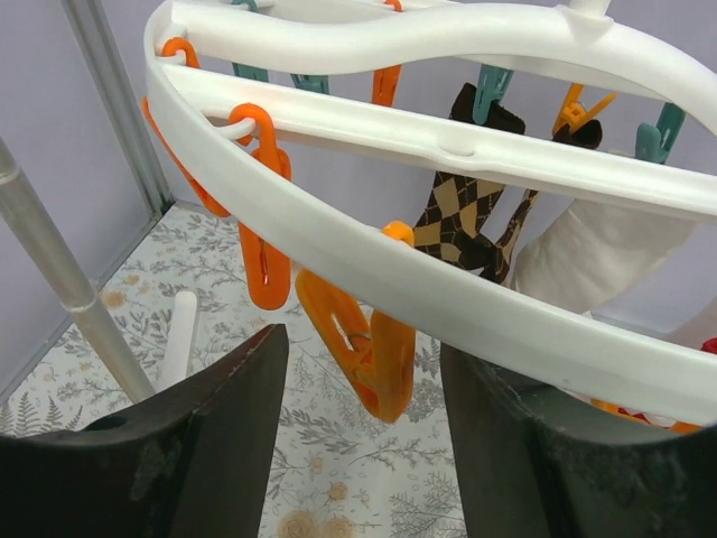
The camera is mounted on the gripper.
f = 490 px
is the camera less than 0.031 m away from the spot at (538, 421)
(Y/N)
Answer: N
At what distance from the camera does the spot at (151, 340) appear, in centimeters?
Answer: 62.2 cm
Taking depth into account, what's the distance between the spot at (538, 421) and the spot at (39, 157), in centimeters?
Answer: 65.9 cm
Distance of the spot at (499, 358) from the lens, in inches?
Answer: 3.8 in
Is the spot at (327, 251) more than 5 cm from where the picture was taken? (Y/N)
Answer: Y
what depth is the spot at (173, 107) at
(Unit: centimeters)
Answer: 13.1 cm
